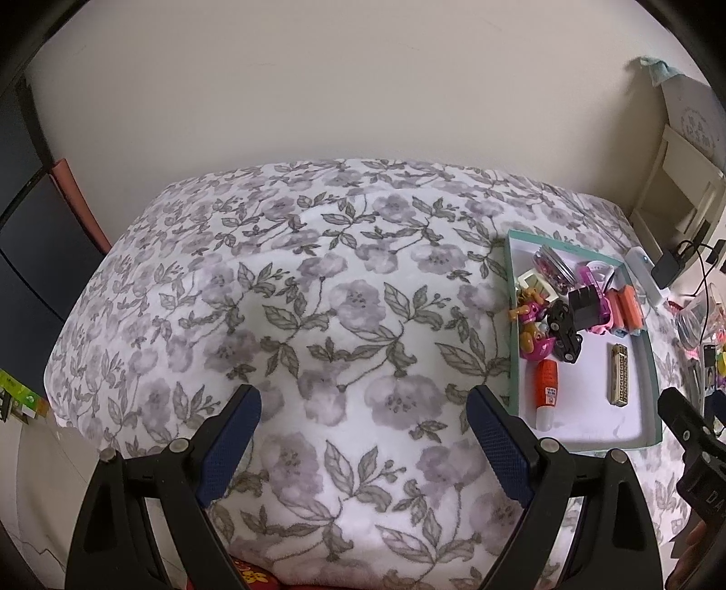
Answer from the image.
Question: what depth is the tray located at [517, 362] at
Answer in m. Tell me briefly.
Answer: From where the picture was taken, the tray located at [517, 362] is about 0.248m away.

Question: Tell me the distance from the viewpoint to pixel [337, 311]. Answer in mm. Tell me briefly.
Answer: Relative to the camera, pixel [337, 311] sits at a depth of 333mm.

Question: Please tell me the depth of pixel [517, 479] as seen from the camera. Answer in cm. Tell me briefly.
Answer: Pixel [517, 479] is at a depth of 6.5cm.

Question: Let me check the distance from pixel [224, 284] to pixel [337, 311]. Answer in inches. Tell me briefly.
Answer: Pixel [337, 311] lies at a distance from pixel [224, 284] of about 7.2in.

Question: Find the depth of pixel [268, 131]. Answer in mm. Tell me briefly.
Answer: Relative to the camera, pixel [268, 131] sits at a depth of 545mm.

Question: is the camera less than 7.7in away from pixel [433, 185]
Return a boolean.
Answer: False

